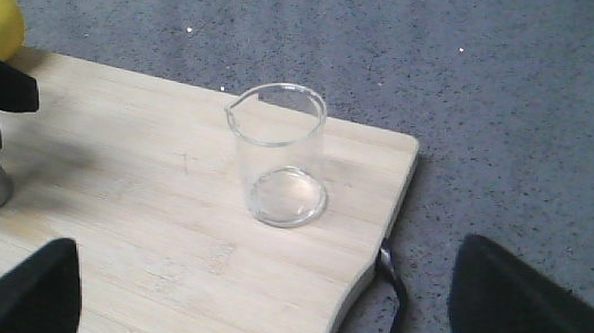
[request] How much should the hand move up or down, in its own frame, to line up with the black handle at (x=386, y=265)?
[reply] 0.092 m down
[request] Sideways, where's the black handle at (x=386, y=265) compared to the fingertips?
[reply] 0.057 m right
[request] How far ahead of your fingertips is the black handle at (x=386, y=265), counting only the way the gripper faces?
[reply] Around 0.136 m
